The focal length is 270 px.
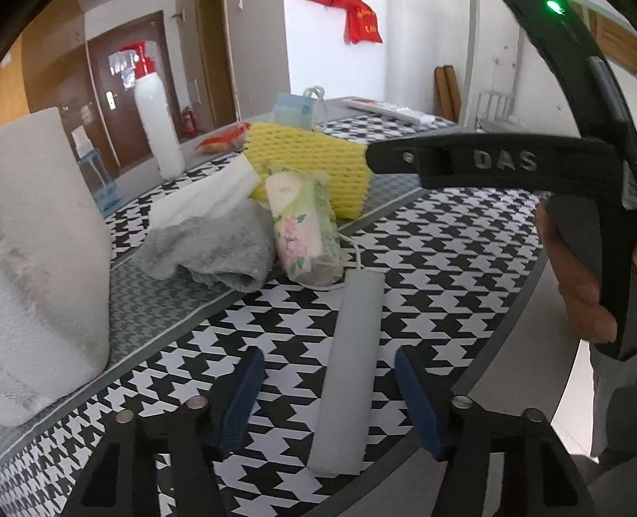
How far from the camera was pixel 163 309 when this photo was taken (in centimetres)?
15.2

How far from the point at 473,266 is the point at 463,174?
106 millimetres

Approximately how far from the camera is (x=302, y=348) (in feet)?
0.425

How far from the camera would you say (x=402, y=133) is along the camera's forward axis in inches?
14.00

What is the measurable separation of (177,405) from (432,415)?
12.0 cm

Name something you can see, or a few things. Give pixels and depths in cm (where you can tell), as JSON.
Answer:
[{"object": "white block", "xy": [39, 257]}, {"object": "grey bar", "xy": [352, 369], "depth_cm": 11.0}]

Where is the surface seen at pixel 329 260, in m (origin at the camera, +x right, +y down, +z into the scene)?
(0.006, 0.001, 0.141)

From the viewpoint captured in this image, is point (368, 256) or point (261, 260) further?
point (368, 256)

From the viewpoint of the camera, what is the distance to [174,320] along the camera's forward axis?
146mm

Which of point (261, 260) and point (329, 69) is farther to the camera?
point (329, 69)

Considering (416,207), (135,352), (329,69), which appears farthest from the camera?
(329,69)

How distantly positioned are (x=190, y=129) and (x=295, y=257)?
3.678 meters

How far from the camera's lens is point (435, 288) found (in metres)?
0.150

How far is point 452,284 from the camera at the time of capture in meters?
0.152

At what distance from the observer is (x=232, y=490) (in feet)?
0.256

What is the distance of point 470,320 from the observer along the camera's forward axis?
0.433ft

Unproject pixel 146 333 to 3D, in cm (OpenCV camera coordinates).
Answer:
(-11.1, 4.5, 14.0)

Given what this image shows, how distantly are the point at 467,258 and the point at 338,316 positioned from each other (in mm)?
106
